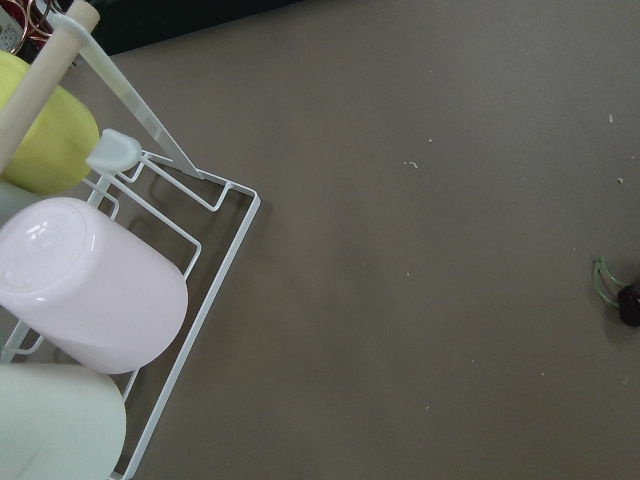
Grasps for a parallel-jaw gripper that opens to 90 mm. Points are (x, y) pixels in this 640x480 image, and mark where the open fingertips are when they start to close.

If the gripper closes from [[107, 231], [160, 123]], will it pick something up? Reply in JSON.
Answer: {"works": true}

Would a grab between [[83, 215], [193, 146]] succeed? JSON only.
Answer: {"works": true}

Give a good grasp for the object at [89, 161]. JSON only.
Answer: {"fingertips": [[93, 179], [166, 211]]}

